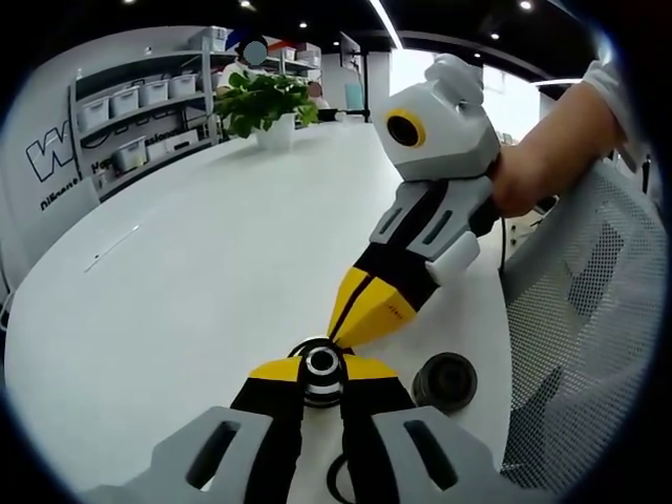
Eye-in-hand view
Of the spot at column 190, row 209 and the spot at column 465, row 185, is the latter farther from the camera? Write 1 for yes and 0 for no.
0
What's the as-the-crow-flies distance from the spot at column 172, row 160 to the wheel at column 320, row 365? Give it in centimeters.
283.9 centimeters
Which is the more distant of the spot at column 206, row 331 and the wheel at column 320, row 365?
the spot at column 206, row 331
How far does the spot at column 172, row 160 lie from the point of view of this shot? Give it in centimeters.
193.6 centimeters
